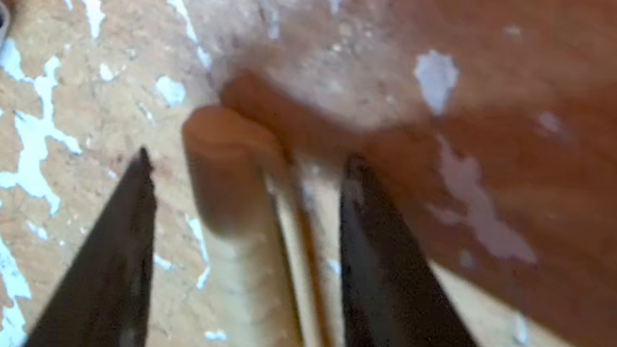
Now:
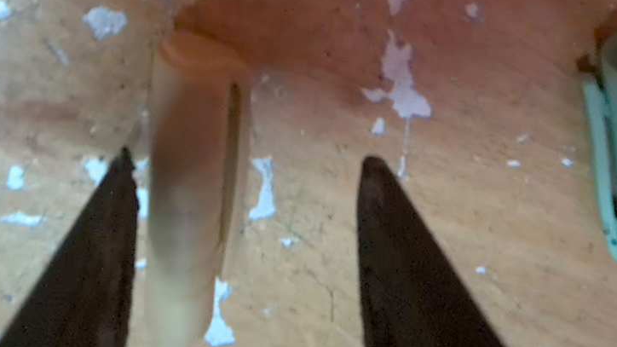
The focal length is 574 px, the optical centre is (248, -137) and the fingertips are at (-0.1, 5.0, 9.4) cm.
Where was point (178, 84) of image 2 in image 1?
[193, 150]
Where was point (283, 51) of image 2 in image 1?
[322, 142]
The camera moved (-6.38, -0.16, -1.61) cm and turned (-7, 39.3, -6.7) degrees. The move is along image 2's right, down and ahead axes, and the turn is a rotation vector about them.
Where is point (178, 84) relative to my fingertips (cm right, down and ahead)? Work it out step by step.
In image 1: (193, 150)
Lens distortion: small
Without the rotation = (193, 150) rotated by (7, -39.3, 6.7) degrees = (-347, 123)
Shift in x = -347 - 178 = -525 px
Pixels from centre = -347 - 248 = -595 px
Depth = (focal length * move right - pixels from centre * move ahead) / shift = (574 * (-6.38) - (-595) * (-1.61)) / (-525) = (-3662.12 - 957.95) / (-525) = -4620.07 / (-525) = 8.8 cm
Right of the camera: about -1.1 cm
Down from the camera: about 3.2 cm
Offset = (right, down, depth) - fingertips = (-1.1, 3.2, 8.8) - (-0.1, 5.0, 9.4) = (-1.0, -1.8, -0.6) cm
Would closing now pinch that exact spot? no
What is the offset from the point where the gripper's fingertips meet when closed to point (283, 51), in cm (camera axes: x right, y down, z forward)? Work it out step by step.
In image 1: (322, 142)
Lens distortion: small
Without the rotation = (322, 142) rotated by (7, -39.3, 6.7) degrees = (-139, 82)
Shift in x = -139 - 283 = -422 px
Pixels from centre = -139 - 248 = -387 px
Depth = (focal length * move right - pixels from centre * move ahead) / shift = (574 * (-6.38) - (-387) * (-1.61)) / (-422) = (-3662.12 - 623.07) / (-422) = -4285.19 / (-422) = 10.2 cm
Right of the camera: about 0.6 cm
Down from the camera: about 3.1 cm
Offset = (right, down, depth) - fingertips = (0.6, 3.1, 10.2) - (-0.1, 5.0, 9.4) = (0.7, -1.9, 0.8) cm
Would closing now pinch that exact spot? maybe
